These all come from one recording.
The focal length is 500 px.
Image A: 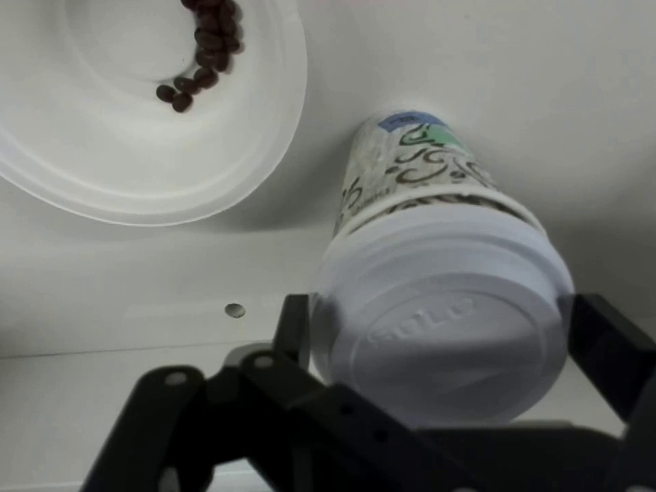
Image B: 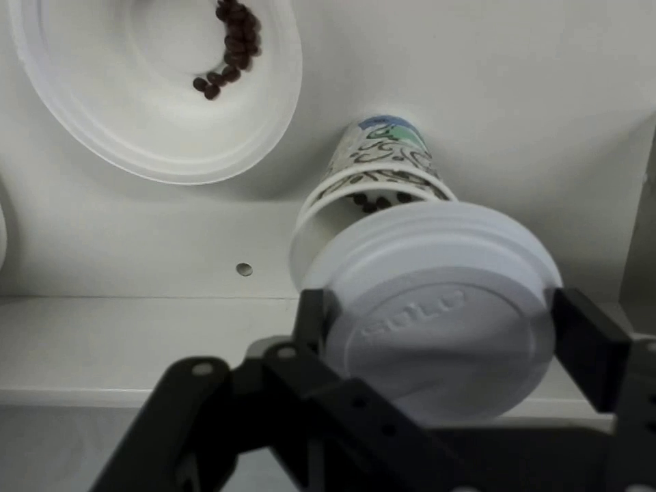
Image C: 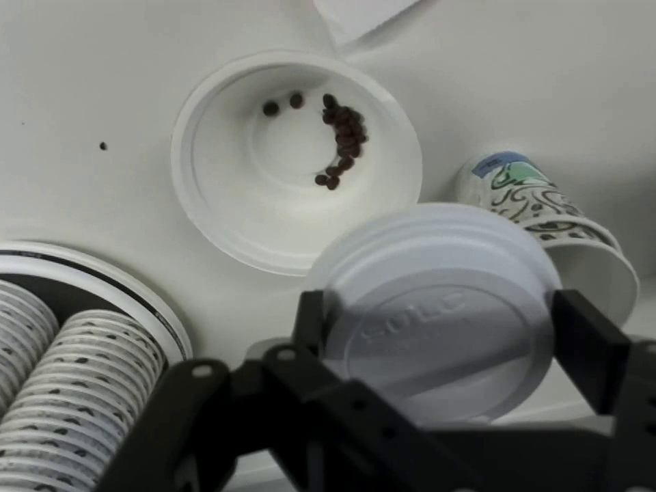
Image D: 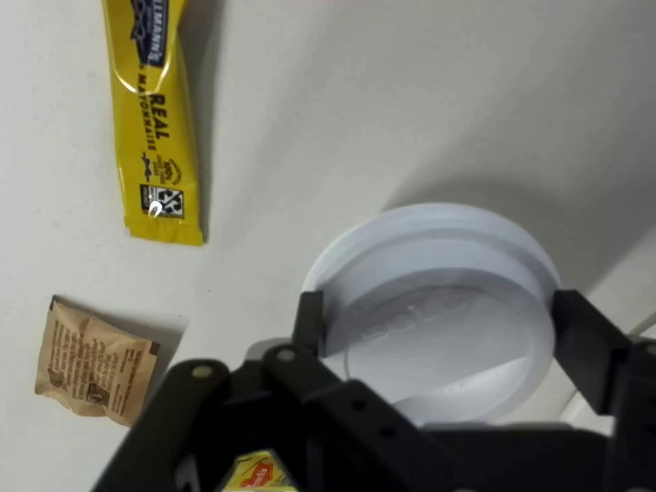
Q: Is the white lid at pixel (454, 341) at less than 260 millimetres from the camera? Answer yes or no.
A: Yes.
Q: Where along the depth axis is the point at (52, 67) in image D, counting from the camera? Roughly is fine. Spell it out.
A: One hundred sixty millimetres.
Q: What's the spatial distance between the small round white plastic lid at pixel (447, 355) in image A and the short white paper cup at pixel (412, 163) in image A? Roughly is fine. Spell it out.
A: Sixty-nine millimetres.
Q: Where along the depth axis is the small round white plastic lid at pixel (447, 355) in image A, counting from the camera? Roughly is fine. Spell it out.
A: One hundred forty-eight millimetres.
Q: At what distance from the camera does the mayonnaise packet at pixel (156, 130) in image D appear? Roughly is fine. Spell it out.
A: One hundred sixty-one millimetres.
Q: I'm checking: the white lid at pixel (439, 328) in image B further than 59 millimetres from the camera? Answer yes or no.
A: Yes.
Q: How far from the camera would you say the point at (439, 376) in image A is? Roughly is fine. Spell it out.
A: One hundred fifty-two millimetres.
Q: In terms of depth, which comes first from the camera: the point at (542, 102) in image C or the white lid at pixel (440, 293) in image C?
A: The white lid at pixel (440, 293) in image C.
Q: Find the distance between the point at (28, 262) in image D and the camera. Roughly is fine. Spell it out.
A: One hundred ninety-eight millimetres.
